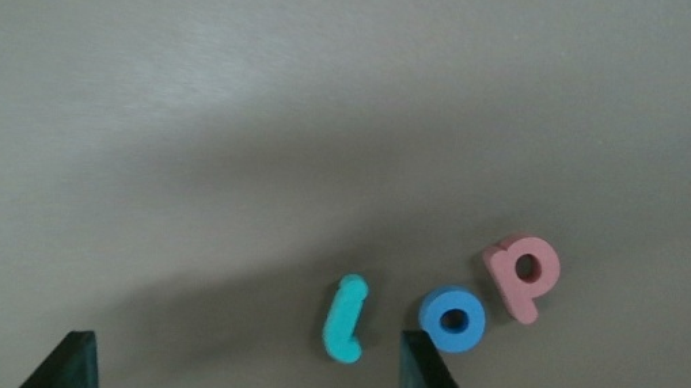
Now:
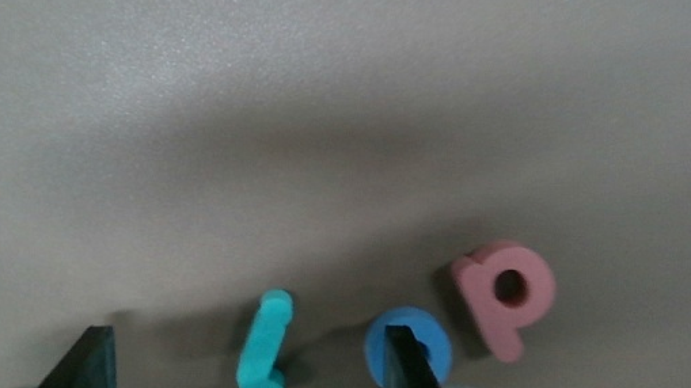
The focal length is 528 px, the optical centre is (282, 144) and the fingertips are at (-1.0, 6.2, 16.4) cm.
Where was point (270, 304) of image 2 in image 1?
[349, 286]
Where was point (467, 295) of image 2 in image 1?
[495, 274]
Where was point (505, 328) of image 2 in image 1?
[524, 299]
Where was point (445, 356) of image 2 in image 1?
[480, 320]
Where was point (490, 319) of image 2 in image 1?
[513, 292]
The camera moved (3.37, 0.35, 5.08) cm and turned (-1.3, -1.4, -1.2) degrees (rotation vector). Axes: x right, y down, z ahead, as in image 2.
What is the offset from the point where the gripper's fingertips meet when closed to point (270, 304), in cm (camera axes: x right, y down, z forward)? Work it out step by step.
Match in image 1: (349, 286)
Lens distortion: small
With the camera's turn undone = (349, 286) rotated by (1.3, 1.4, 1.2) degrees = (359, 275)
Shift in x = 359 − 270 = 89 px
Pixels from centre = 359 − 282 = 77 px
Depth = (focal length × move right − pixels from centre × move ahead) / shift = (528 × 3.37 − 77 × 5.08) / 89 = (1779.36 − 391.16) / 89 = 1388.2 / 89 = 15.6 cm
Right of the camera = (x − centre x) × depth / focal length = (270 − 282) × 15.6 / 528 = -0.4 cm
Down from the camera = (y − centre y) × depth / focal length = (304 − 144) × 15.6 / 528 = 4.7 cm
Offset = (right, down, depth) − fingertips = (-0.4, 4.7, 15.6) − (-1.0, 6.2, 16.4) = (0.6, -1.5, -0.8) cm
Would closing now pinch that exact spot? maybe
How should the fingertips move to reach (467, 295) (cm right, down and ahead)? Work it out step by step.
Match in image 1: (495, 274)
Lens distortion: small
With the camera's turn undone = (495, 274) rotated by (1.3, 1.4, 1.2) degrees = (506, 267)
Shift in x = 506 − 467 = 39 px
Pixels from centre = 506 − 282 = 224 px
Depth = (focal length × move right − pixels from centre × move ahead) / shift = (528 × 3.37 − 224 × 5.08) / 39 = (1779.36 − 1137.92) / 39 = 641.44 / 39 = 16.4 cm
Right of the camera = (x − centre x) × depth / focal length = (467 − 282) × 16.4 / 528 = 5.7 cm
Down from the camera = (y − centre y) × depth / focal length = (295 − 144) × 16.4 / 528 = 4.7 cm
Offset = (right, down, depth) − fingertips = (5.7, 4.7, 16.4) − (-1.0, 6.2, 16.4) = (6.7, -1.5, 0.0) cm
Would closing now pinch that exact spot? no
